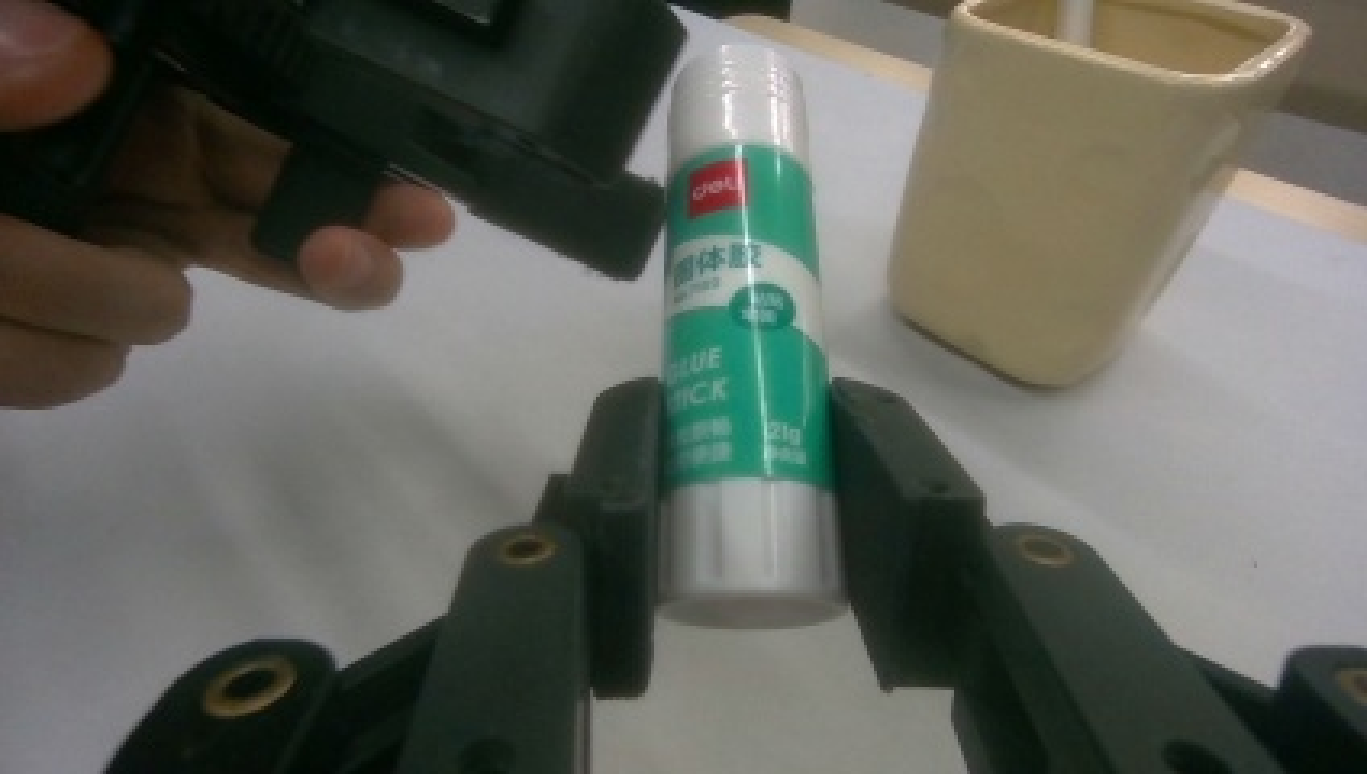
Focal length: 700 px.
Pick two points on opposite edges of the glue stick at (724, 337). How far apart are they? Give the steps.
Actual size ≈ 1.9 cm
Edges: (665, 337), (820, 337)
Apparent size = 820 - 665 = 155 px
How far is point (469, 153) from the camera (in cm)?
15.5
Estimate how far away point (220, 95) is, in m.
0.140
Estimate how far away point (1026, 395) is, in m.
0.250
